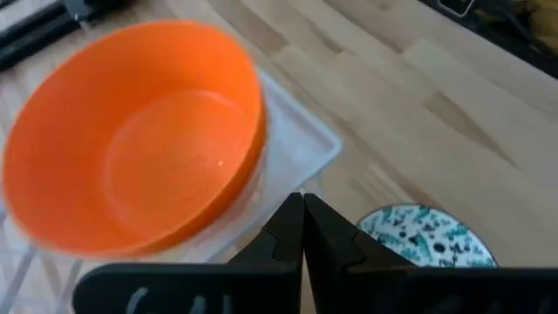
- is the orange bowl located at [132, 166] thinner than 20cm across
A. Yes
B. No
- A.
- How far is the orange bowl located at [132, 166] from me, looking through this camera?
A. 8.8cm
B. 16.2cm
- B.
